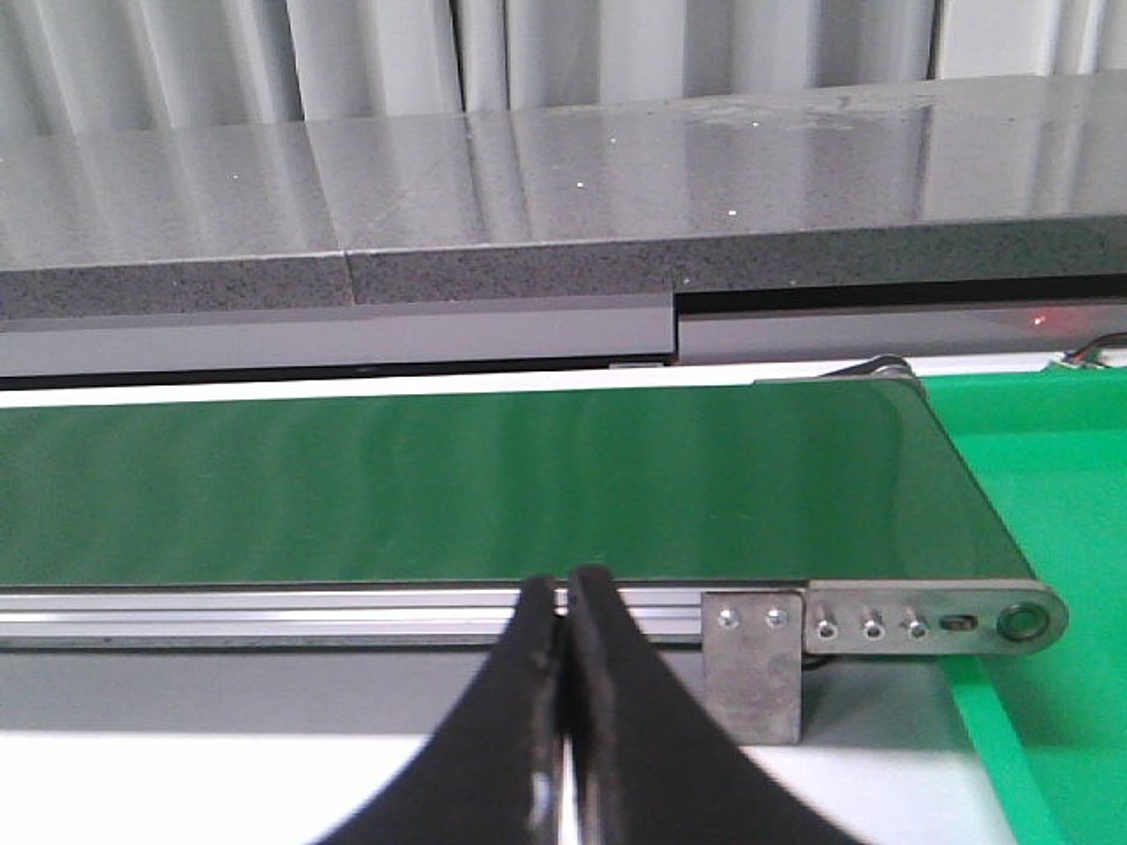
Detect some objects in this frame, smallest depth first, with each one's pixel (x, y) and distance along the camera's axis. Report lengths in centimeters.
- gray stone slab: [987, 252], 54.1 cm
- gray stone slab: [492, 273], 57.7 cm
- gray stone slab: [321, 279], 59.1 cm

